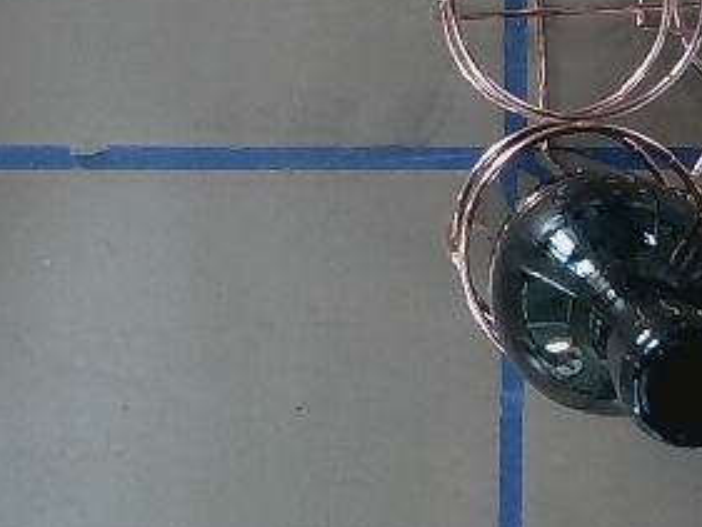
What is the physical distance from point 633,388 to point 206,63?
29.6 centimetres

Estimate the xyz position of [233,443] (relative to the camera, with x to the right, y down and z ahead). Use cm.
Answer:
(-5.0, 7.7, 51.6)

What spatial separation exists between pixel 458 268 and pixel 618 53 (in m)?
0.114

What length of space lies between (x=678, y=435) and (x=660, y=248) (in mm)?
90

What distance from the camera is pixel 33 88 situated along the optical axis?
49.7 centimetres

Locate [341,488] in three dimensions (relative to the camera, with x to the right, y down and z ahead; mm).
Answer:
(-4, 97, 516)

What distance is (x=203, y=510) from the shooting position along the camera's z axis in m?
0.521

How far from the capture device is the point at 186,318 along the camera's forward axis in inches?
20.02

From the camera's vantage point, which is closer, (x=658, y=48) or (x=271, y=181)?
(x=658, y=48)

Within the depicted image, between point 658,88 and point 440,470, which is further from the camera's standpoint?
point 440,470

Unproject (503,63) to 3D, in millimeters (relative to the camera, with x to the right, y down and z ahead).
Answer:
(65, -85, 483)

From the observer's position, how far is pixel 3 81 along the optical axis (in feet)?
1.633

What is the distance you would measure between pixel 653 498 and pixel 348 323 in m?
0.154

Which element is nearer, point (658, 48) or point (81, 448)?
point (658, 48)

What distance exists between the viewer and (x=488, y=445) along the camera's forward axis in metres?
0.509

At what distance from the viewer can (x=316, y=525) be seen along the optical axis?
0.519m

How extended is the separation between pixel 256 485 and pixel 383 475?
5.6 cm

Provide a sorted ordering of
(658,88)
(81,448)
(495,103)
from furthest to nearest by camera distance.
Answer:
(81,448) → (495,103) → (658,88)

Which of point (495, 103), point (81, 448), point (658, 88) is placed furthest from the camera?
point (81, 448)

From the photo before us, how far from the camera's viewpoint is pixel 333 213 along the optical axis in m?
0.498

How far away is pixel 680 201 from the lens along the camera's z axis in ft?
1.110

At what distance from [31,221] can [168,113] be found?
0.246 ft

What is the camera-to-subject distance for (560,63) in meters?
0.481
